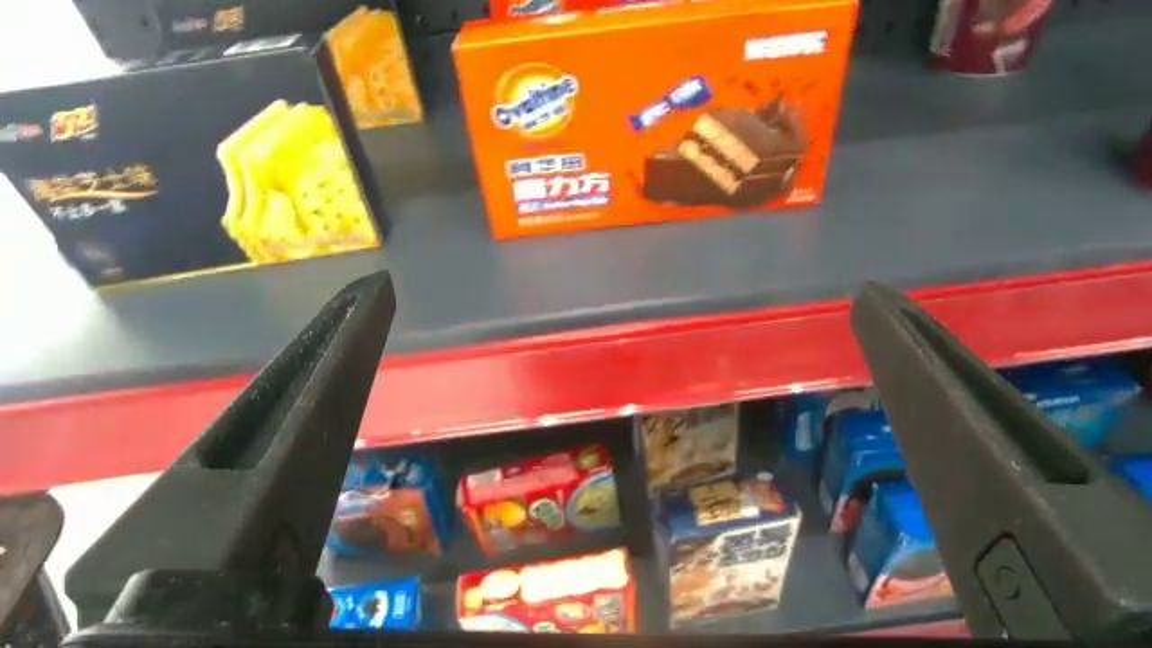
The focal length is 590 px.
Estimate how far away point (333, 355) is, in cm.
9.6
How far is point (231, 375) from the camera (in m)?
0.244
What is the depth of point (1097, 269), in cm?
25.3
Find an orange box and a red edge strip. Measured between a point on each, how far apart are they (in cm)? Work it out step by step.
Orange box: at (650, 108), depth ≈ 26.2 cm
Red edge strip: at (589, 375), depth ≈ 25.5 cm
Difference across the image ≈ 12.0 cm
Depth difference = 26.2 - 25.5 = 0.7 cm
Straight-line distance = √(difference across the image² + depth difference²) = √(12.0² + 0.7²) = 12.0 cm
